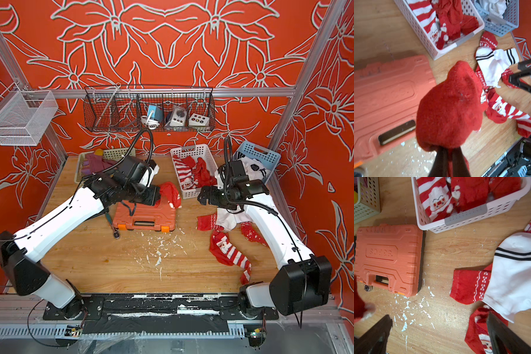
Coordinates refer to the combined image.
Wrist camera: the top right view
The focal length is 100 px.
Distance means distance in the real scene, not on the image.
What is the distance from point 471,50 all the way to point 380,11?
338 mm

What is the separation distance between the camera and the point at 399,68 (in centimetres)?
26.3

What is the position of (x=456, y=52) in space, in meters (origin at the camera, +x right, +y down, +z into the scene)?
(0.057, -0.130, 0.378)

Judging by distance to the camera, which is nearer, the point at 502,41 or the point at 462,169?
the point at 462,169

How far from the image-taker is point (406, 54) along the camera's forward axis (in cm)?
32.7

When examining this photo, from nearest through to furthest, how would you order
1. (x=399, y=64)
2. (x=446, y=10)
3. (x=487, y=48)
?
(x=399, y=64) < (x=446, y=10) < (x=487, y=48)

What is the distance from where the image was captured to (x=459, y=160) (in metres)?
0.068

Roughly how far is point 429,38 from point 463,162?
269 millimetres

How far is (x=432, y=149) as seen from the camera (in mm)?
85

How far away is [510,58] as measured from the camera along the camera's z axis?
447 mm

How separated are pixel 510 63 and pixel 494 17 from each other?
0.207m

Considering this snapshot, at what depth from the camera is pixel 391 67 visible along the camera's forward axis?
25.8 cm

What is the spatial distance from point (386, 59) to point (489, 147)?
452 millimetres

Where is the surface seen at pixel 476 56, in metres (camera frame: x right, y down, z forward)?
(0.138, -0.122, 0.386)

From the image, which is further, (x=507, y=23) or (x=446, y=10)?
(x=507, y=23)

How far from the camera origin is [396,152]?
0.286 m

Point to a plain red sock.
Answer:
[448, 107]

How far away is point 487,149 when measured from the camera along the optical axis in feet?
1.185
